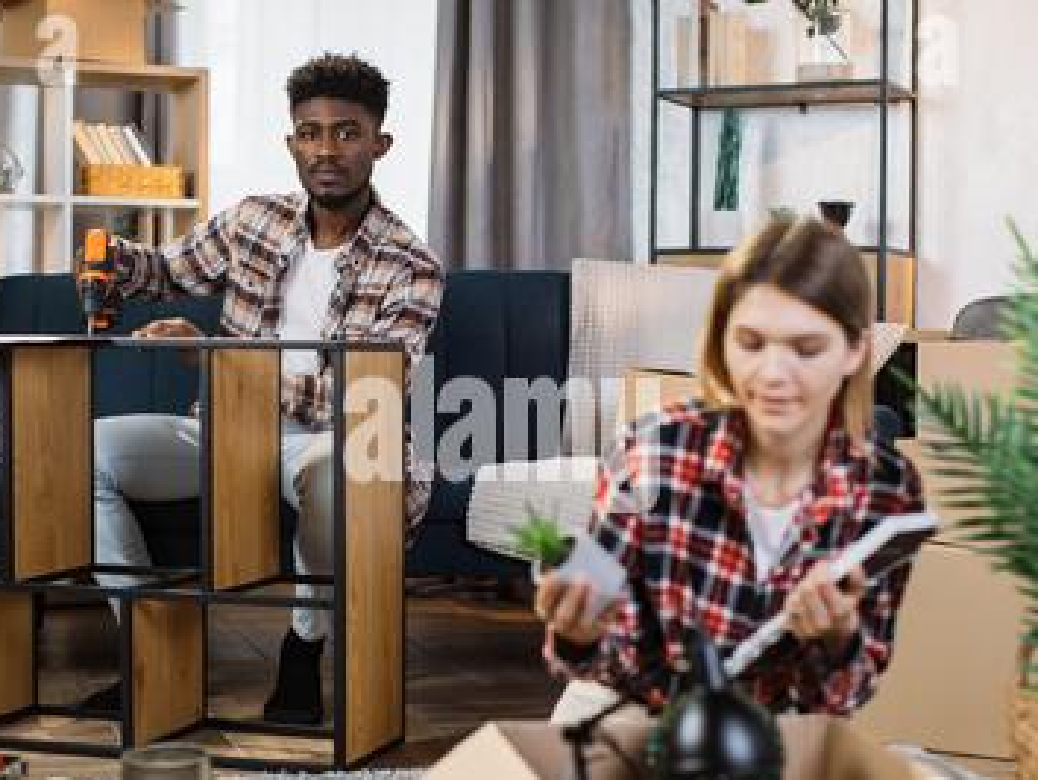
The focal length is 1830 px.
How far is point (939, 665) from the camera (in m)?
2.592
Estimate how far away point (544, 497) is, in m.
3.086
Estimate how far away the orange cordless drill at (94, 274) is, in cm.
289.3
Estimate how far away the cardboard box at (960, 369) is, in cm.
227.5
